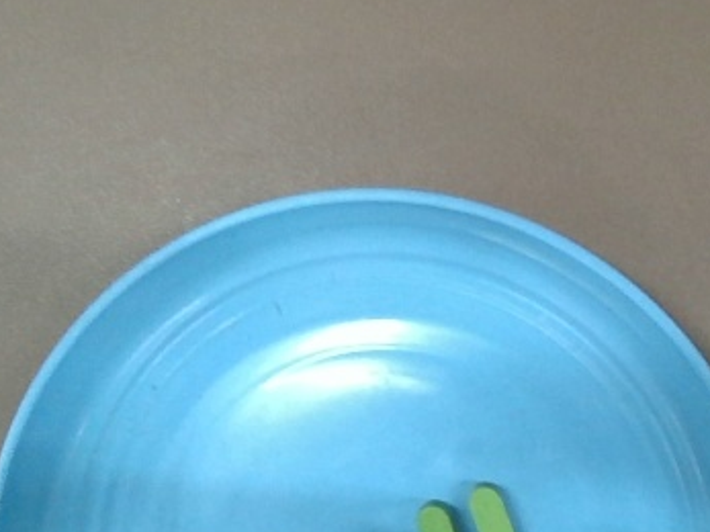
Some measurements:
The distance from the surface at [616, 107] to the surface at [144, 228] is 5.3 inches.
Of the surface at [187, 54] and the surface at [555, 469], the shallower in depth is the surface at [555, 469].
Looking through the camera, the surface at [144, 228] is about 9.2 inches away.
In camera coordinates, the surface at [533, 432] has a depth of 8.0 inches.
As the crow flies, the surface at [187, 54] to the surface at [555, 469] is 6.1 inches.
